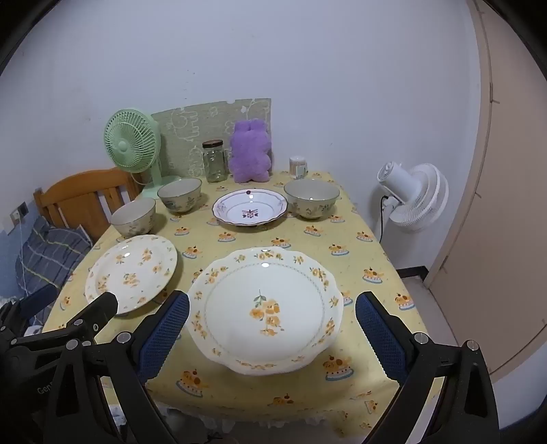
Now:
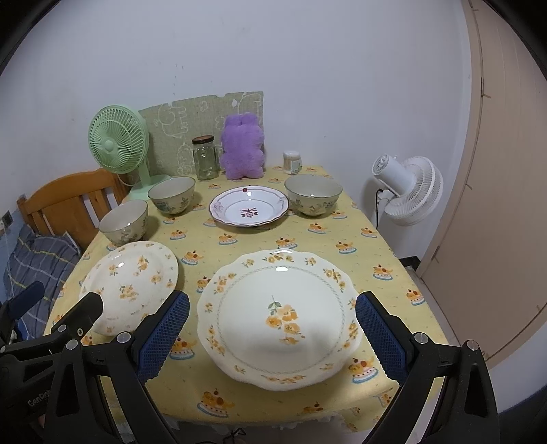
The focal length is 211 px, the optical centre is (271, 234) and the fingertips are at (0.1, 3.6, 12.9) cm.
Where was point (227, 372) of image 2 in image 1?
[205, 353]
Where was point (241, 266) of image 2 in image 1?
[233, 261]
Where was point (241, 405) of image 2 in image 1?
[215, 387]
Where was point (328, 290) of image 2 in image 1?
[312, 288]
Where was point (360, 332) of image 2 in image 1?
[336, 330]
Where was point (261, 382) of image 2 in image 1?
[234, 365]
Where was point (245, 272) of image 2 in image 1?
[237, 267]
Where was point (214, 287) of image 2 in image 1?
[206, 278]
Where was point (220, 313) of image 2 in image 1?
[208, 302]
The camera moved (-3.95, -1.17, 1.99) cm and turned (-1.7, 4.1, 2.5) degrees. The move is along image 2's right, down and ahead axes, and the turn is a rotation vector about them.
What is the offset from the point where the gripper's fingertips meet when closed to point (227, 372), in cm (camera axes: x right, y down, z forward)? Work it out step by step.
Match in image 1: (205, 353)
Lens distortion: too large to triangulate
Depth by eye ≈ 18.3 cm
Right of the camera ≈ -4.6 cm
Down from the camera ≈ 14.5 cm
Offset = (right, down, depth) - fingertips = (-4.6, 14.5, 18.3) - (0.1, 3.6, 12.9) = (-4.7, 10.9, 5.4) cm
Between the fingers? no
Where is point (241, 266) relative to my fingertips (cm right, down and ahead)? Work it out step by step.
Match in image 1: (233, 261)
Lens distortion: small
Without the rotation = (233, 261) rotated by (1.7, -4.1, -2.5) degrees = (218, 257)
Disparity in x = 218 - 241 = -23 px
Pixels from centre = 218 - 271 = -53 px
Depth = (focal length * move right - pixels from centre * move ahead) / disparity = (211 * (-3.95) - (-53) * 1.99) / (-23) = (-833.45 - (-105.47)) / (-23) = -727.98 / (-23) = 31.7 cm
Right of the camera ≈ -4.7 cm
Down from the camera ≈ 5.0 cm
Offset = (right, down, depth) - fingertips = (-4.7, 5.0, 31.7) - (0.1, 3.6, 12.9) = (-4.8, 1.4, 18.8) cm
Between the fingers? no
